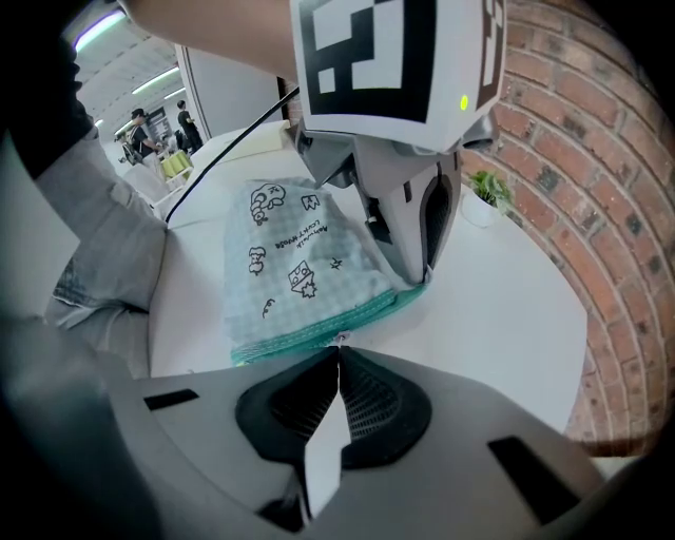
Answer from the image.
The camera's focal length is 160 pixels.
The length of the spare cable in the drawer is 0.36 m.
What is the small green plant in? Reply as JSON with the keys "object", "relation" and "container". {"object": "small green plant", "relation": "in", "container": "white pot"}
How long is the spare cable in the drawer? The spare cable in the drawer is 0.36 m long.
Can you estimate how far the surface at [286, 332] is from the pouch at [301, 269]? 5.1 centimetres
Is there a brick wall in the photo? Yes, there is.
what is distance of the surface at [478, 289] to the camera 14.5 centimetres
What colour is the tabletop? White.
